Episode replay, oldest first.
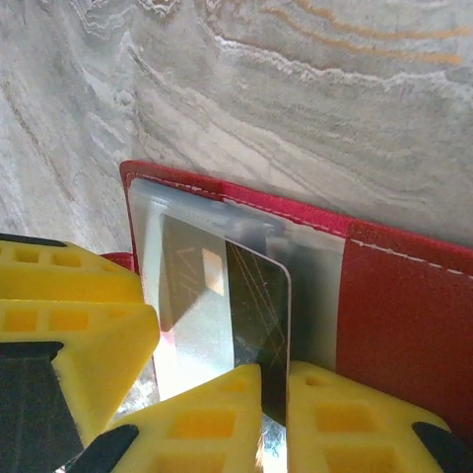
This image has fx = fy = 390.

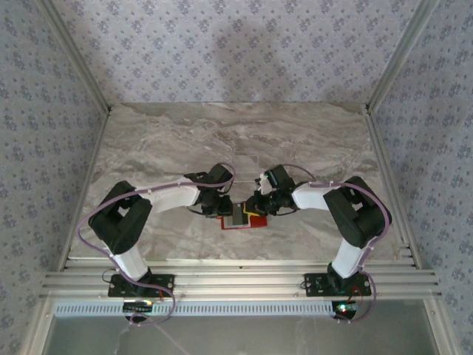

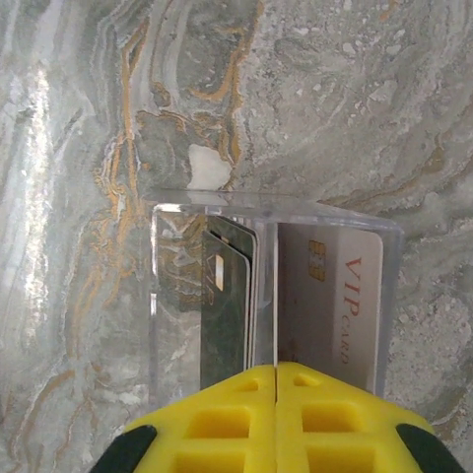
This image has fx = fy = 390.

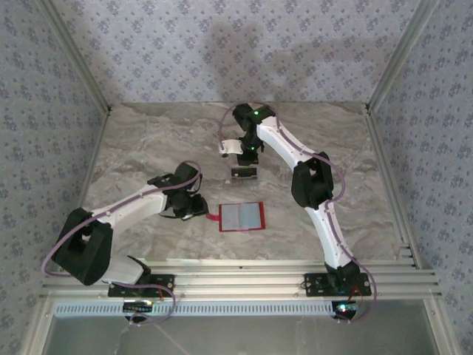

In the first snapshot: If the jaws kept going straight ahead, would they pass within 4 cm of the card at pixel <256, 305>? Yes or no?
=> Yes
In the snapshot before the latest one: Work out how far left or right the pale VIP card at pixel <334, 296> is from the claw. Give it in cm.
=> 1.6 cm right
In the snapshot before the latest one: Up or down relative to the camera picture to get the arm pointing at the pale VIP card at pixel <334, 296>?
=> Up
